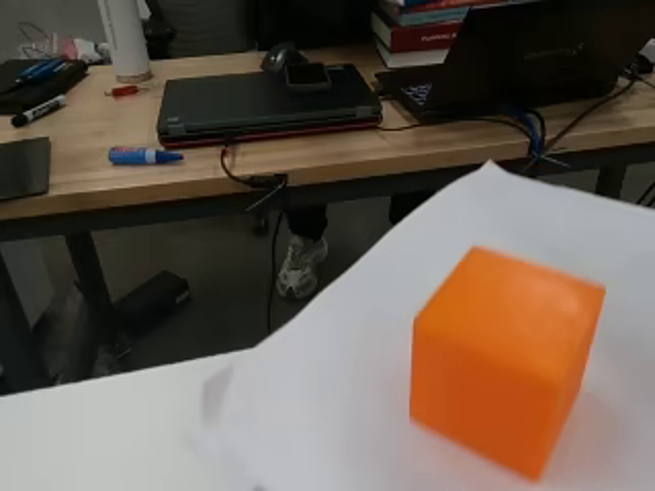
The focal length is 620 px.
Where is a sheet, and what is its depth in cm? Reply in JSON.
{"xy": [338, 389], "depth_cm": 19.6}
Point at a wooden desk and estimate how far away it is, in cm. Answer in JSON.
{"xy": [211, 172], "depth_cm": 92.2}
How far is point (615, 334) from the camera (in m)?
0.21
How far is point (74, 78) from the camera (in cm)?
128.2
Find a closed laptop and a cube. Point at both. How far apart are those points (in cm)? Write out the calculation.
Closed laptop: pixel (267, 99), depth ≈ 105.4 cm
Cube: pixel (504, 359), depth ≈ 15.2 cm
Gap in the image plane ≈ 31.4 cm
Depth gap = 105.4 − 15.2 = 90.2 cm
Total distance = √(gap in the image plane² + depth gap²) = √(31.4² + 90.2²) = 95.5 cm
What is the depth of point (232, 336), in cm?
182.8
